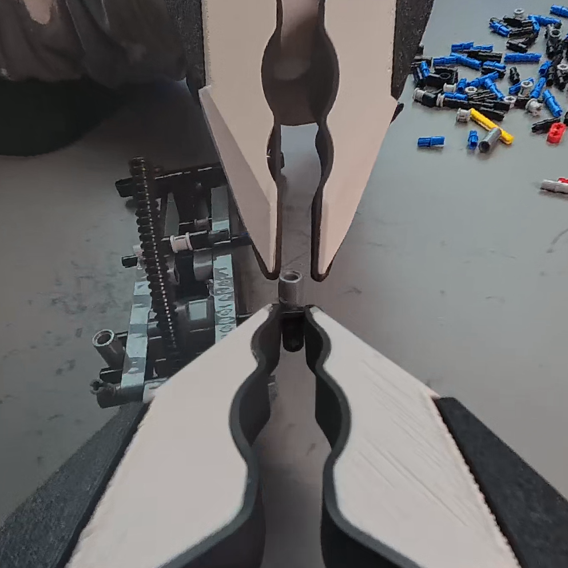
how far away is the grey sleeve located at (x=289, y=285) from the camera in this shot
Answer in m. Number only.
0.149
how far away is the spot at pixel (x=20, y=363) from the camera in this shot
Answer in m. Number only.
0.228
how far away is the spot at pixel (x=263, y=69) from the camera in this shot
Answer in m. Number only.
0.170
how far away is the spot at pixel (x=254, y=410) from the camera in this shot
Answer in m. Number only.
0.099
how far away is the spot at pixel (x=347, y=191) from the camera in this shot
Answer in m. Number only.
0.165
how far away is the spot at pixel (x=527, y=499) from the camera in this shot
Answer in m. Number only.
0.069
